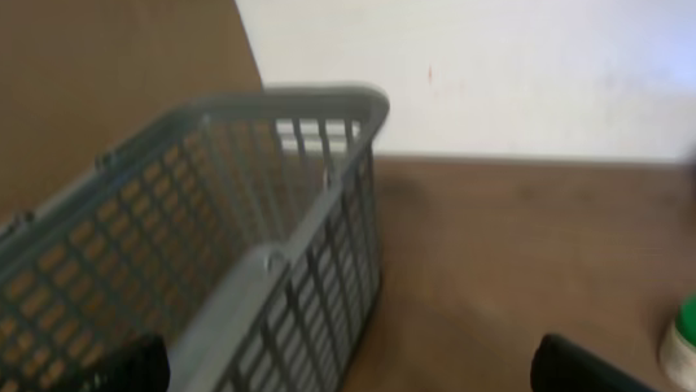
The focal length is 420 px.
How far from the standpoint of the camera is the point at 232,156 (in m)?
0.570

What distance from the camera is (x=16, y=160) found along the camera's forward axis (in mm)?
454

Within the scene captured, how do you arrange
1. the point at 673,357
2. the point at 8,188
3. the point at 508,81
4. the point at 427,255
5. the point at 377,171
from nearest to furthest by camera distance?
the point at 673,357 < the point at 8,188 < the point at 427,255 < the point at 508,81 < the point at 377,171

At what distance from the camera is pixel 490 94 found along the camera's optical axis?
71.8cm

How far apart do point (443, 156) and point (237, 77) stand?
0.416 m

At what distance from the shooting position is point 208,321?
22.13 inches

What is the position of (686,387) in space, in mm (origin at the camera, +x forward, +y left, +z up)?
(411, -336, -190)

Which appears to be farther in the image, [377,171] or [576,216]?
[377,171]

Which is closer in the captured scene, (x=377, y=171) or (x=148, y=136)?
(x=148, y=136)

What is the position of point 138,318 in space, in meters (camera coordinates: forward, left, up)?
(0.483, 0.245, -0.143)

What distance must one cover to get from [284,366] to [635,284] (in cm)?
45.3

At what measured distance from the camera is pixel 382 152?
0.866 meters

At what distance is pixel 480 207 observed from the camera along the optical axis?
2.243 feet

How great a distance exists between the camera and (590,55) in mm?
633

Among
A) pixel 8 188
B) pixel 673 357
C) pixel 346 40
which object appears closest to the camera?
pixel 673 357

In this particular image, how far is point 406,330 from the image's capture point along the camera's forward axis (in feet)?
1.737

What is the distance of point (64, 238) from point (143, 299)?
0.121m

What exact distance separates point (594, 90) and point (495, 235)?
0.279 m

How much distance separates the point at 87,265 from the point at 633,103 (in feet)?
2.535

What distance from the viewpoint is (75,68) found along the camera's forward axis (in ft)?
1.667

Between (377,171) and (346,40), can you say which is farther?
(377,171)

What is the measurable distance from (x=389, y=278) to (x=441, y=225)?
0.430 ft

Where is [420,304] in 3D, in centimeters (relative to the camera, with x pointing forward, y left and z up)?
(55.8, -9.6, -14.4)
